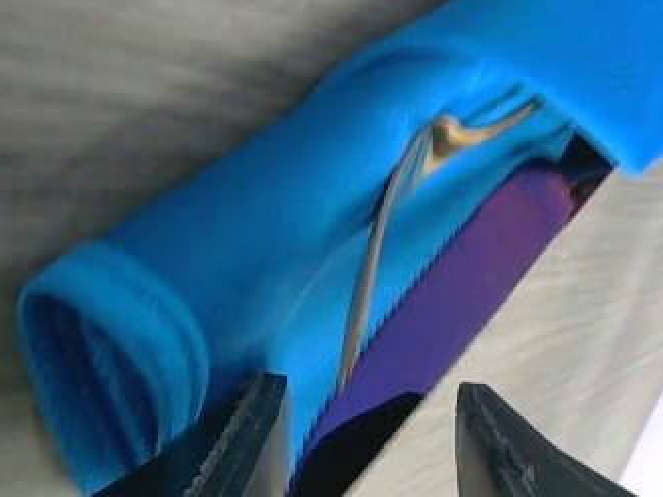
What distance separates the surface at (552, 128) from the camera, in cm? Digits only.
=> 18.4
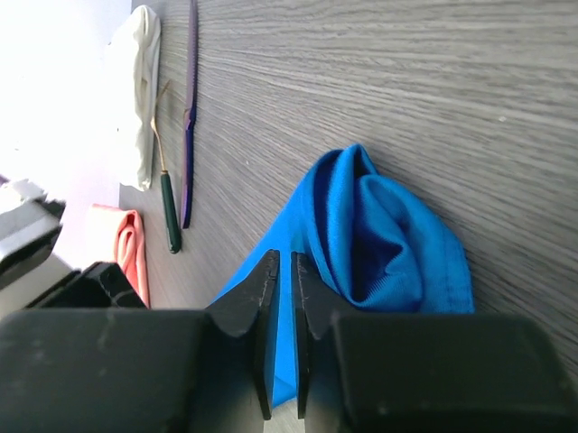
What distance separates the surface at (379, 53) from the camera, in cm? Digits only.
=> 13.9
